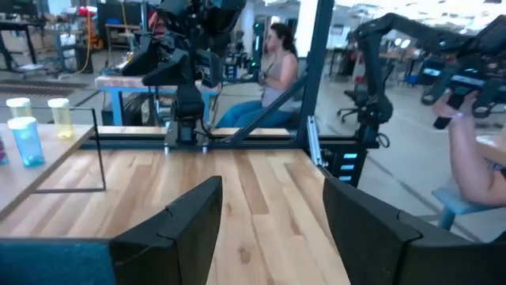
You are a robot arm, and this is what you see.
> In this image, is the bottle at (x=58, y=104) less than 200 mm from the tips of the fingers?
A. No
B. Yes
A. No
